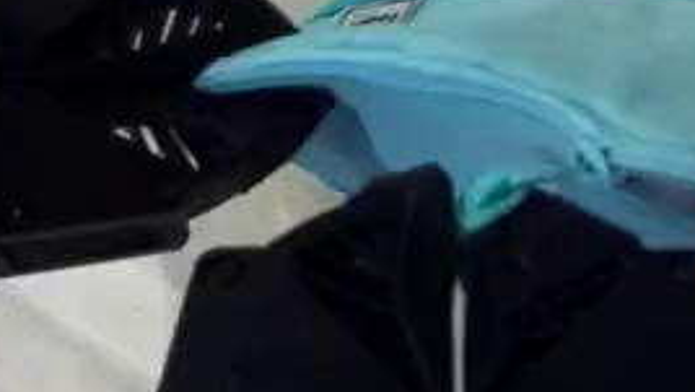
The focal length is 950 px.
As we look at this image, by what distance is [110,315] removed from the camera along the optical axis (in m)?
0.472

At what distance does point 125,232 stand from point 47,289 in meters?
0.263

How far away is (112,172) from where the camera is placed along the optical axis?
0.247 m

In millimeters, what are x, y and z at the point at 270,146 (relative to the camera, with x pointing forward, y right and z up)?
(275, -21, 14)

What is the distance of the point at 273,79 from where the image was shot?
26.0 centimetres

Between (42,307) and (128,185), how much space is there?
11.15 inches

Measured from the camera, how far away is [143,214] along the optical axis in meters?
0.247

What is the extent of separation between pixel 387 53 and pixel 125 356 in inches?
11.13

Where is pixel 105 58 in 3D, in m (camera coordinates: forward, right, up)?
(0.262, -0.065, 0.037)

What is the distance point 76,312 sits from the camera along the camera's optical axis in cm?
48.9

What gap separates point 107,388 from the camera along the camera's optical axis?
0.475m

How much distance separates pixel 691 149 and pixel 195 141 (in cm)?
13.3

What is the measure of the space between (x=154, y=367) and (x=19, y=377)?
10.8cm

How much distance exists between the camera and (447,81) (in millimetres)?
224

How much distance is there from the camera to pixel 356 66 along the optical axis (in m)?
0.235

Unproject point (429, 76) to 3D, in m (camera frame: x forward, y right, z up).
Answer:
(0.225, 0.020, 0.029)

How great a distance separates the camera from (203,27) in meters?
0.272
